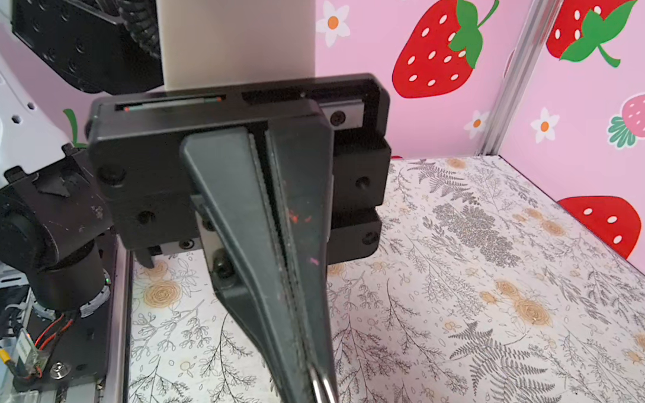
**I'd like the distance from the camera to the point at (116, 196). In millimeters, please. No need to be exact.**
Around 128 millimeters.

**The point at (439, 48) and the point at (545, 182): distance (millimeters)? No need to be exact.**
They're about 321 millimeters apart.

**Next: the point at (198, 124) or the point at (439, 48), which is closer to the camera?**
Going with the point at (198, 124).

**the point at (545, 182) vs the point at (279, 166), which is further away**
It's the point at (545, 182).

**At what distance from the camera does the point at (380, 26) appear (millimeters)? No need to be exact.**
I'd say 702 millimeters.

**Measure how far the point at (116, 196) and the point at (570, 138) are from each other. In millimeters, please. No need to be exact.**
About 808 millimeters apart.

